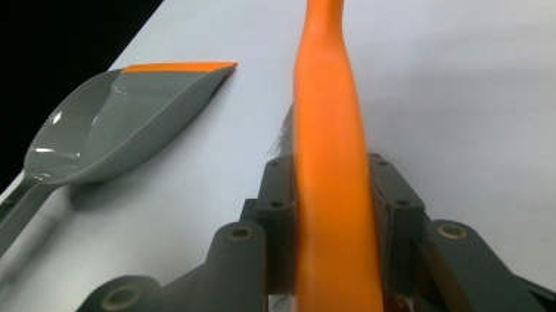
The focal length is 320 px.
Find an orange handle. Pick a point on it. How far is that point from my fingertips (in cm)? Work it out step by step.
Where the fingertips would meet: pixel (322, 181), depth ≈ 11.2 cm
Orange handle: pixel (338, 298), depth ≈ 7.2 cm
Forward = object depth - fingertip depth = 7.2 - 11.2 = -4.0 cm
Right of the fingertips ≈ 0.0 cm
Down from the fingertips ≈ 2.4 cm
Straight-line distance = √(forward² + right² + down²) = √((-4.0)² + 0.0² + 2.4²) = 4.7 cm
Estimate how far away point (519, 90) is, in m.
0.14
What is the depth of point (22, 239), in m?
0.27
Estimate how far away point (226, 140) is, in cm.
21.4
